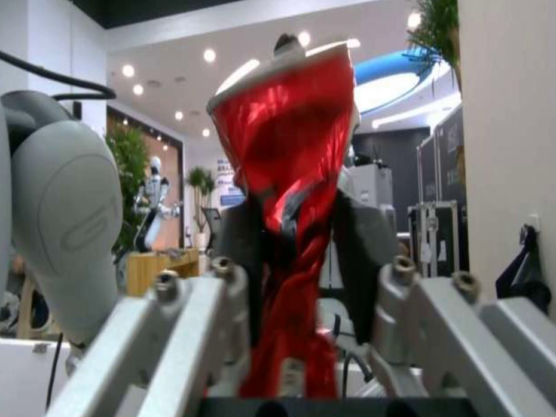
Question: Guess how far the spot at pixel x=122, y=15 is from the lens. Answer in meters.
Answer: 4.4

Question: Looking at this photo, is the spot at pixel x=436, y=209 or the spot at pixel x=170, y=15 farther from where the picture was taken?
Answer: spot at pixel x=170, y=15

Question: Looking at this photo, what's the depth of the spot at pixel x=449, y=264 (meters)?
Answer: 1.9

